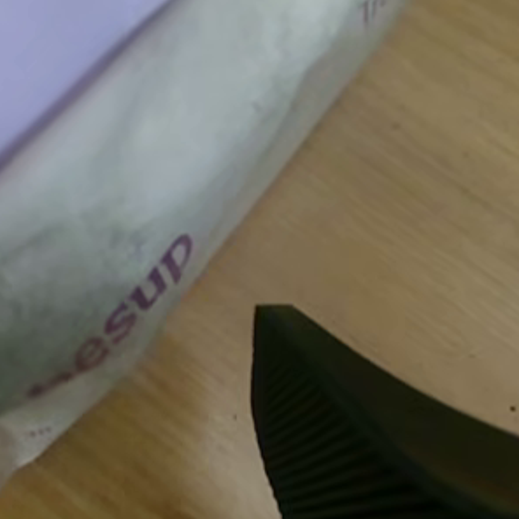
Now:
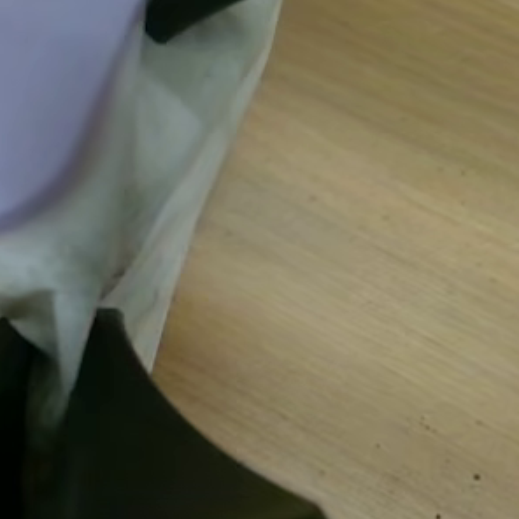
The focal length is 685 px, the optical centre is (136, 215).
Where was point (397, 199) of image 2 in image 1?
[480, 138]
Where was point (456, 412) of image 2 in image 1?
[504, 347]
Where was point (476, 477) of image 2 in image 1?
[512, 408]
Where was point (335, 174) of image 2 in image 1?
[422, 106]
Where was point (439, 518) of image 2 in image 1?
hidden
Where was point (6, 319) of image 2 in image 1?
on the gripper
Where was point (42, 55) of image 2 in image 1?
out of view
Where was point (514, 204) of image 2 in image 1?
out of view
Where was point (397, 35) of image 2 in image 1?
out of view
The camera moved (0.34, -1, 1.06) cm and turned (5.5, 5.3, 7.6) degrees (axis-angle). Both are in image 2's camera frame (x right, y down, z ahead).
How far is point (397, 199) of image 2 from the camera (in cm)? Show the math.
Same point in image 1: (480, 138)
Lens distortion: small
Corrected for the turn = (480, 138) rotated by (-5.5, -5.3, -7.6) degrees = (393, 167)
Disparity in y = 167 - 199 = -32 px
Pixels from centre = 167 - 215 = -48 px
Depth = (focal length * move down - pixels from centre * move ahead) / disparity = (685 * (-1) - (-48) * 1.06) / (-32) = (-685 - (-50.88)) / (-32) = -634.12 / (-32) = 19.8 cm
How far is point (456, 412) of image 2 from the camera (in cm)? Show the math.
Same point in image 1: (504, 347)
Lens distortion: small
Corrected for the turn = (504, 347) rotated by (-5.5, -5.3, -7.6) degrees = (450, 364)
Disparity in y = 364 - 412 = -48 px
Pixels from centre = 364 - 215 = 149 px
Depth = (focal length * move down - pixels from centre * move ahead) / disparity = (685 * (-1) - 149 * 1.06) / (-48) = (-685 - 157.94) / (-48) = -842.94 / (-48) = 17.6 cm
